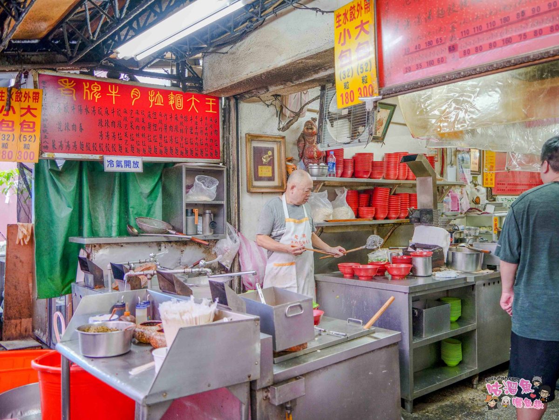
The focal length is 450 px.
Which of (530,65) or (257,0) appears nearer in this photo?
(530,65)

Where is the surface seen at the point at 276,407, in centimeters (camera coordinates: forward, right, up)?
(217, -1, -95)

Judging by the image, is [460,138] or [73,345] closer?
[73,345]

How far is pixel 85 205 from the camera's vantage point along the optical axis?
461cm

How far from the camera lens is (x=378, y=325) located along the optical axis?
398 centimetres

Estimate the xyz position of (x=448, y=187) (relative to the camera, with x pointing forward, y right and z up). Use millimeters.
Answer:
(7117, 2652, 359)

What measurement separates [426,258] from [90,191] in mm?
3441

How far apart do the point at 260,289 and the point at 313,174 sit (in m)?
2.69

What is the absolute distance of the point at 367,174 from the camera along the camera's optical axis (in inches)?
226

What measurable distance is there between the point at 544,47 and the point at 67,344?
2952mm

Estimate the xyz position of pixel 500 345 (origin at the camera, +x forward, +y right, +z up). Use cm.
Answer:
(454, 221, -136)

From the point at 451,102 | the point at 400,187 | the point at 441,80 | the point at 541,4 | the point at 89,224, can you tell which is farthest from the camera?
the point at 400,187

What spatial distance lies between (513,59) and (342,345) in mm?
1769

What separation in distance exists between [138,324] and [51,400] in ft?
2.70

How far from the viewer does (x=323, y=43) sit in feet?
11.9

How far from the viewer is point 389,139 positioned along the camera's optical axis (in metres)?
6.86

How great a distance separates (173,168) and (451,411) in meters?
3.56

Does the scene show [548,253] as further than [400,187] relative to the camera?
No

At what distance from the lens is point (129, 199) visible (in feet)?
16.0

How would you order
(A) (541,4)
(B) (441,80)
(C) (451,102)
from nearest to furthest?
(A) (541,4), (B) (441,80), (C) (451,102)

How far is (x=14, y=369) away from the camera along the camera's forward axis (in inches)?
136

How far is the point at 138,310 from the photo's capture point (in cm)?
275

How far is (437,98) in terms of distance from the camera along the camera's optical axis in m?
3.67
